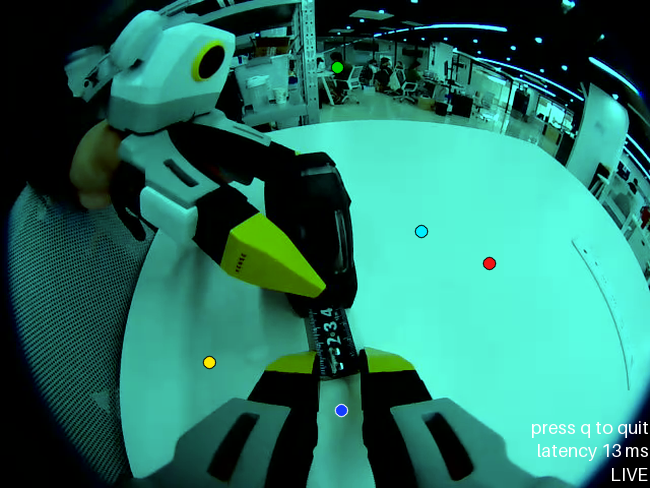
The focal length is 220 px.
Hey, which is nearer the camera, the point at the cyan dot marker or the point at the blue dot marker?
the point at the blue dot marker
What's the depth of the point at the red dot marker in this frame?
about 162mm
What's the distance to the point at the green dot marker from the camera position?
about 3188mm
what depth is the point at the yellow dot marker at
about 118mm
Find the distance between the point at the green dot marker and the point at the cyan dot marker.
about 4720mm
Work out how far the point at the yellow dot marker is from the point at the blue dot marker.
about 94mm
